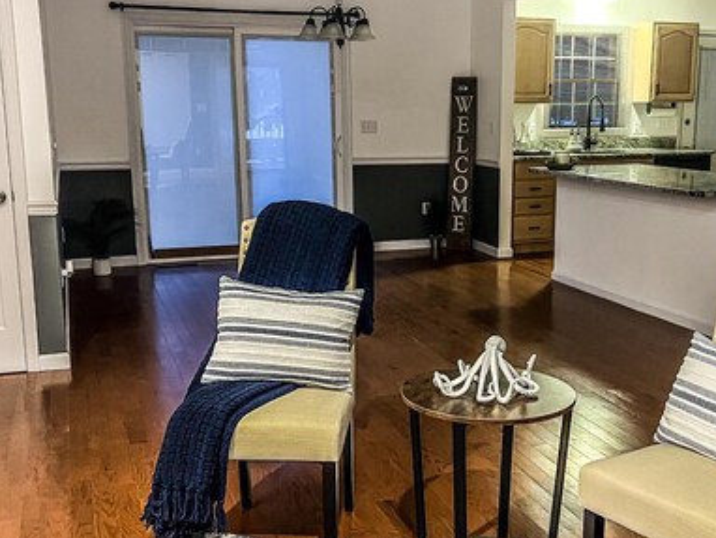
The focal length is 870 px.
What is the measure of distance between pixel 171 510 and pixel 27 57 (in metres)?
2.77

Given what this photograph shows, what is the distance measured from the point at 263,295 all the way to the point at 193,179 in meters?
4.96

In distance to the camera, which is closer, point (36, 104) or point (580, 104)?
point (36, 104)

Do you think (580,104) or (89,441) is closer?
(89,441)

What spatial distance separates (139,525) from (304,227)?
1123 mm

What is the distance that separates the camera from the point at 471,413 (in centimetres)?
220

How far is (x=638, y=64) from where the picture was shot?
832cm

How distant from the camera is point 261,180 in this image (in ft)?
25.4

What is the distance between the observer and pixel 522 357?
4676mm

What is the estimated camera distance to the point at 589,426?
3611 mm

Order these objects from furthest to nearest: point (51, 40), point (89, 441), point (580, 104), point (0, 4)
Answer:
1. point (580, 104)
2. point (51, 40)
3. point (0, 4)
4. point (89, 441)

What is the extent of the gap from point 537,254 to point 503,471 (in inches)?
210

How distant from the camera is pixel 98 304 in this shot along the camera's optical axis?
242 inches

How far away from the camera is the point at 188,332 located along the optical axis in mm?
5325

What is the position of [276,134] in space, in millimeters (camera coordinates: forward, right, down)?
(7729, -705, -1182)

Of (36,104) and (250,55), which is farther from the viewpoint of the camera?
(250,55)

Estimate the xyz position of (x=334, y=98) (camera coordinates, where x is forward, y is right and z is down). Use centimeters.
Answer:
(779, -20, -151)

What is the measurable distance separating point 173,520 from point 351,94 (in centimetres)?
575

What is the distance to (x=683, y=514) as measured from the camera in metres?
1.88

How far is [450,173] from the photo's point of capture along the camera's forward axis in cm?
793

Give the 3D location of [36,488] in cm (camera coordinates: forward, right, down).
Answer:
(322, -115, 79)

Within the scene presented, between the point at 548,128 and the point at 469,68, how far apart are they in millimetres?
1062

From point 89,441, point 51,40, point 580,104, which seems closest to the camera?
point 89,441
